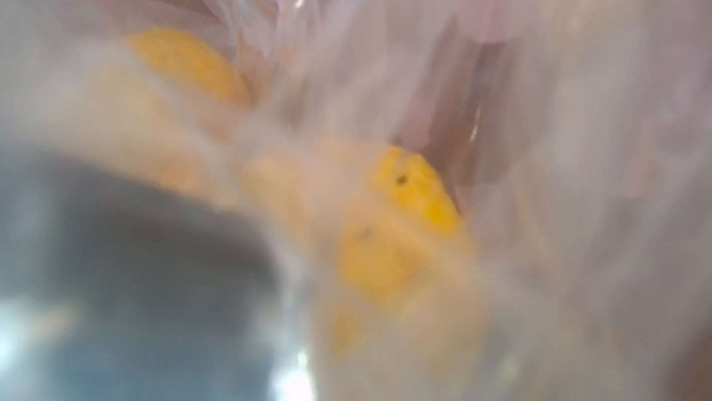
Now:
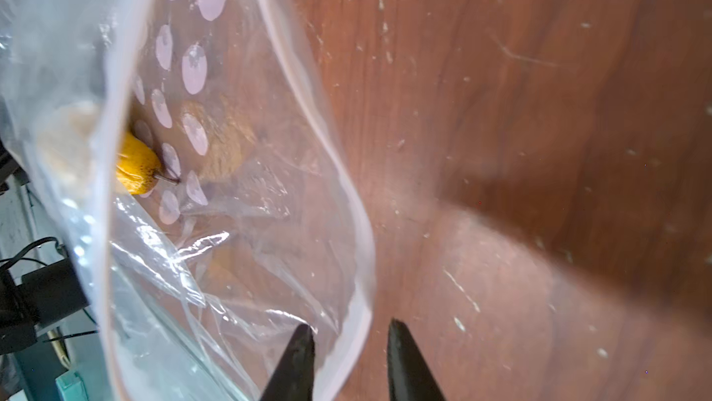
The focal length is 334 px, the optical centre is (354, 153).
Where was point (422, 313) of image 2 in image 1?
out of view
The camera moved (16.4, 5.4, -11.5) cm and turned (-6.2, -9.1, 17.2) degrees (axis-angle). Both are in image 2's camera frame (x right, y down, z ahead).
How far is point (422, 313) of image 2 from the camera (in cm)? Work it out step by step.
Match in image 1: out of view, so can't triangulate
Depth ≈ 14.2 cm
